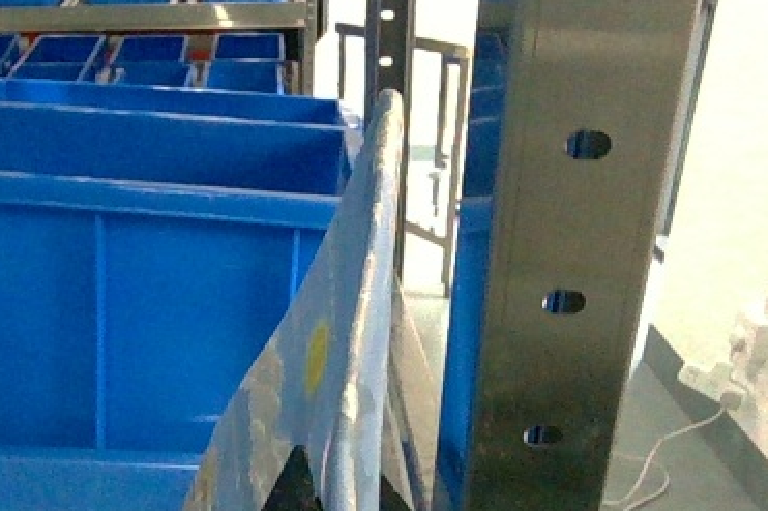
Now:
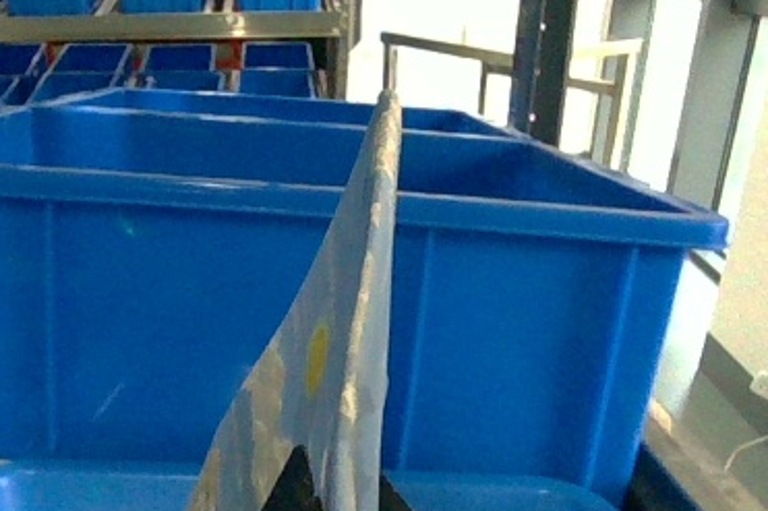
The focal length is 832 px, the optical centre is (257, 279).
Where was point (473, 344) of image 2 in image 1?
[190, 322]
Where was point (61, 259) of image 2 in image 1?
out of view
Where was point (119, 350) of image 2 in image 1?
out of view
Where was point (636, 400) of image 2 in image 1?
hidden
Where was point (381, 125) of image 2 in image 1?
on the gripper
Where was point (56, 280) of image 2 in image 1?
out of view
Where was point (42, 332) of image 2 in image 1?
out of view
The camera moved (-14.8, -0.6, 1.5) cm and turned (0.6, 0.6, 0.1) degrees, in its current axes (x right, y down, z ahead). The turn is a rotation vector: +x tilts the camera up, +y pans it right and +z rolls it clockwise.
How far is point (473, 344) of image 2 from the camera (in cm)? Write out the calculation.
Same point in image 1: (190, 322)
Lens distortion: small
Without the rotation = (190, 322) rotated by (-0.6, -0.6, -0.1) degrees = (181, 331)
Shift in x = 181 − 473 = -292 px
Pixels from centre = 181 − 257 = -76 px
Depth = (focal length × move right − pixels from centre × move ahead) / shift = (832 × (-14.8) − (-76) × 1.5) / (-292) = (-12313.6 − (-114)) / (-292) = -12199.6 / (-292) = 41.8 cm
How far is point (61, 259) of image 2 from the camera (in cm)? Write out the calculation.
Same point in image 1: out of view, so can't triangulate
Depth ≈ 41.7 cm
